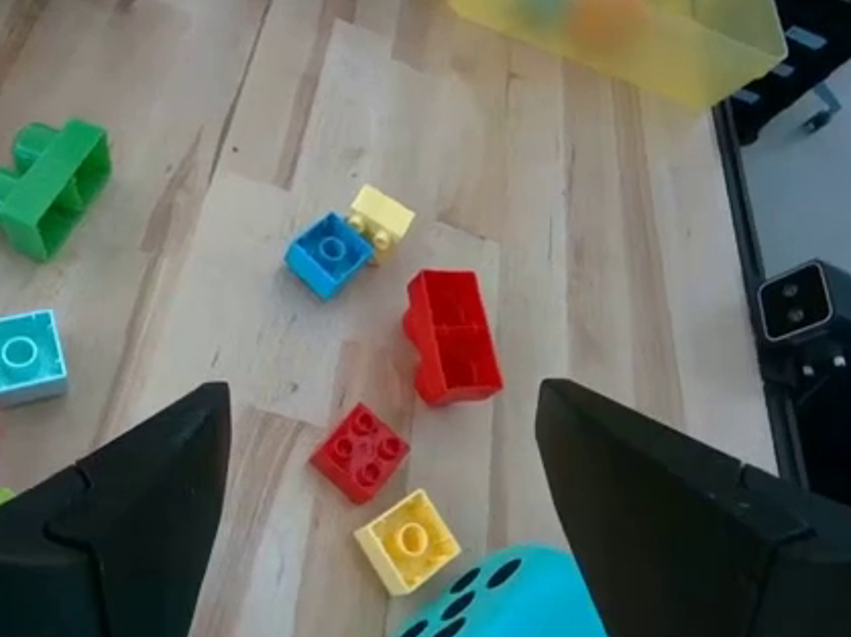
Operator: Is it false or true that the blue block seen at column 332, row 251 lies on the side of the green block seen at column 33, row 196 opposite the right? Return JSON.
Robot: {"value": "false"}
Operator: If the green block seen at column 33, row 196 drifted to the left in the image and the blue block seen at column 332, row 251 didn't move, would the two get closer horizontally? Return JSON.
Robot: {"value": "no"}
